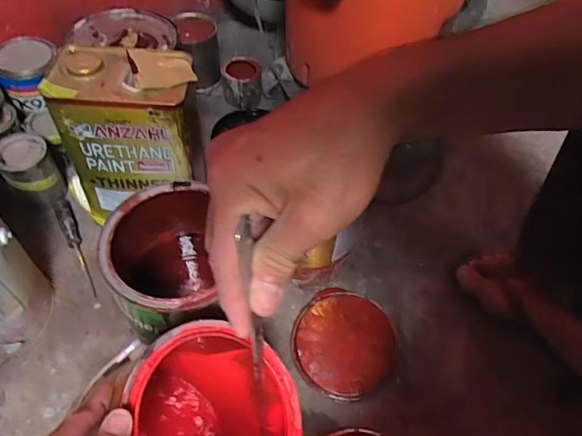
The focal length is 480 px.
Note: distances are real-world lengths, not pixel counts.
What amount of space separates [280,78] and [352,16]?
0.732ft

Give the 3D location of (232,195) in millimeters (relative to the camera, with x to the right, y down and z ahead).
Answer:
(-30, -11, 242)

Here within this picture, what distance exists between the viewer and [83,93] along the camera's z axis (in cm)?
53.4

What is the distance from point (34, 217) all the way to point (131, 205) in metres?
0.28

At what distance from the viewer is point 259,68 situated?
0.87m

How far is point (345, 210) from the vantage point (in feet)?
0.81

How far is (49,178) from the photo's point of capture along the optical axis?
68.3 centimetres

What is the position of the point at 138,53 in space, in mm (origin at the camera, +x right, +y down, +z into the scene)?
(-182, -196, 568)

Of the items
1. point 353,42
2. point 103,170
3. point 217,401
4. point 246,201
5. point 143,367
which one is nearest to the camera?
point 246,201

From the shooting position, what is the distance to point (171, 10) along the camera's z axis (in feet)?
3.06

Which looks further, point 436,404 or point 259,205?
point 436,404

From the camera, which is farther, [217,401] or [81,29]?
[81,29]

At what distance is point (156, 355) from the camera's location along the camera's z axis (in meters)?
0.39

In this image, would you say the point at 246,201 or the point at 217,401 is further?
the point at 217,401

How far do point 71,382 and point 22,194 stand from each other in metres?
0.29

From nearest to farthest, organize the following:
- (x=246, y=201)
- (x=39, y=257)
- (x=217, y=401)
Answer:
(x=246, y=201) < (x=217, y=401) < (x=39, y=257)

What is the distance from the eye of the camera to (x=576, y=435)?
56.9cm

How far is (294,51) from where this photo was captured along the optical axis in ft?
2.66

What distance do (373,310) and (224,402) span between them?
0.24 m

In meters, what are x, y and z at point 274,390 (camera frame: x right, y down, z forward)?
(-0.016, 0.167, 0.460)

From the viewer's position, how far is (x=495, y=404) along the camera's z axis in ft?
1.99

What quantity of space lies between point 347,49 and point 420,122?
0.56 metres

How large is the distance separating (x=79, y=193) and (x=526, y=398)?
0.65 m
